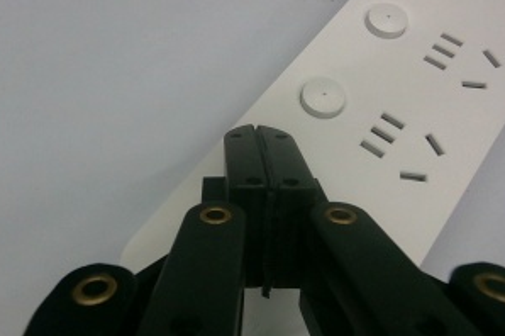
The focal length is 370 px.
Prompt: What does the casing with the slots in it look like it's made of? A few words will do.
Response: Smooth white plastic

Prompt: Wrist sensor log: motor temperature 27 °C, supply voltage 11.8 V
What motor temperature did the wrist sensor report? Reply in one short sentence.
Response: The motor temperature was 27 °C.

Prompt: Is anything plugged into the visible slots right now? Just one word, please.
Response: No

Prompt: How wide is the round button @ [322, 97], for grasping purposes? Reply in plain English.
Response: The span of the round button @ [322, 97] from edge to edge is 15 mm.

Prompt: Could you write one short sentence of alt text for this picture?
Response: A black robotic gripper hovers over a white power strip on a pale surface.

